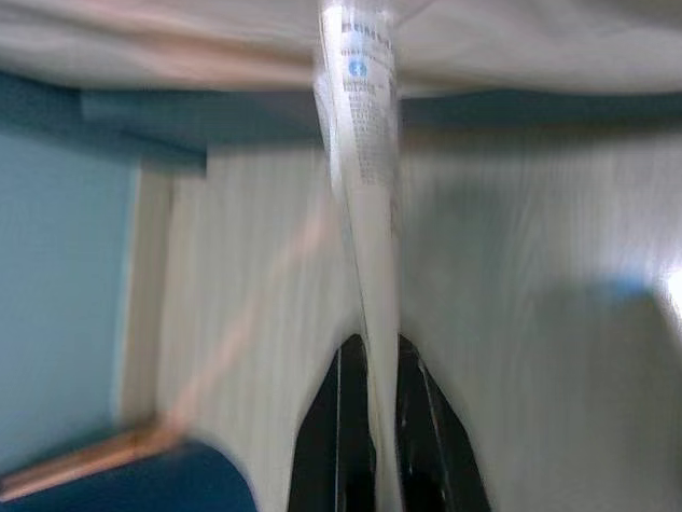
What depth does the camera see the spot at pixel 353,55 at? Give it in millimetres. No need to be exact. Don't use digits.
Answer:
One hundred nine millimetres
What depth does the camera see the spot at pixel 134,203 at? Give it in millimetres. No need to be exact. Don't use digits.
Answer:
Seven hundred ninety-two millimetres
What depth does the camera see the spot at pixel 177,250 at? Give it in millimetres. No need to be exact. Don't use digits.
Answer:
Eight hundred forty-seven millimetres
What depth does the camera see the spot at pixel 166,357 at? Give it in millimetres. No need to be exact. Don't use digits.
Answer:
Eight hundred fifty-four millimetres
